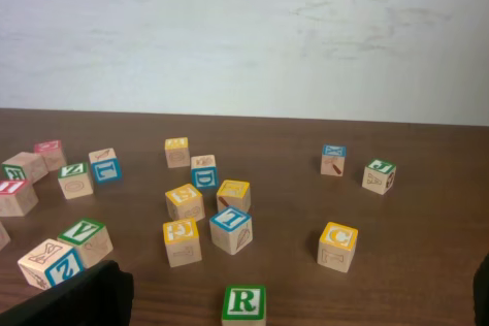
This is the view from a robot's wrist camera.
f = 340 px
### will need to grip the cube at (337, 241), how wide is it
Just about 0.031 m.

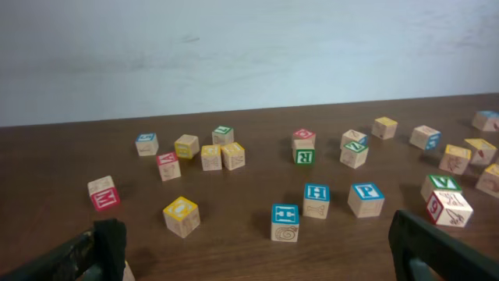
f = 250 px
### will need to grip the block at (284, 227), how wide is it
Just about 0.030 m.

